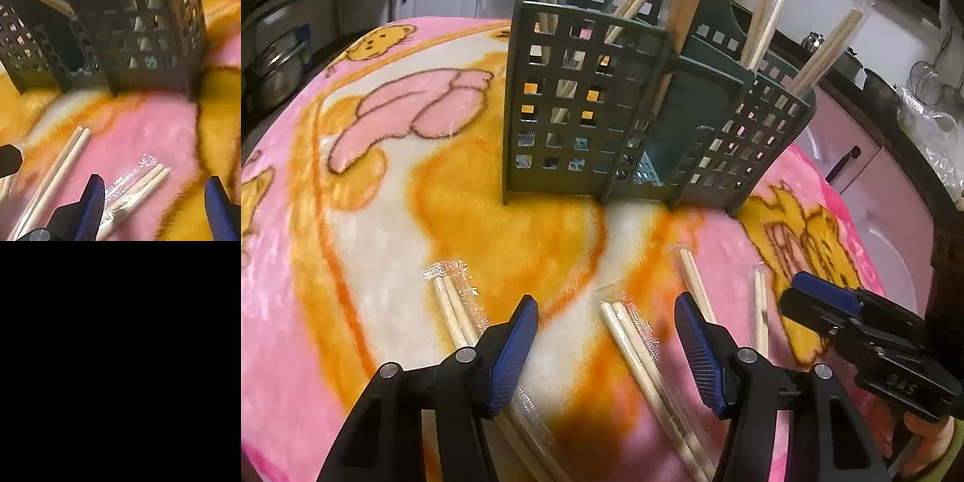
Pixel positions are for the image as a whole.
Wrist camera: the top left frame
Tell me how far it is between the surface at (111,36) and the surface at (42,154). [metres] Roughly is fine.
My estimate is 0.09 metres.

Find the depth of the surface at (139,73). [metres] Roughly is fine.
Somewhere near 0.19 metres.

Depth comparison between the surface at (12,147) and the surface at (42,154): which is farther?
The surface at (42,154) sits farther back.

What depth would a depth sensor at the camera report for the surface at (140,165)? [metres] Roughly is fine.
Depth: 0.16 metres.

